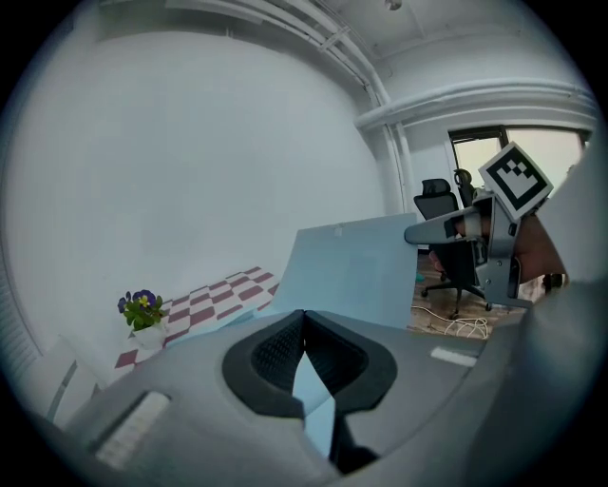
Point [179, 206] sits 51.1 cm from the camera.
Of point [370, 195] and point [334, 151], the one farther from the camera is point [370, 195].
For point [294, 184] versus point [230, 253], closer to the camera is point [230, 253].
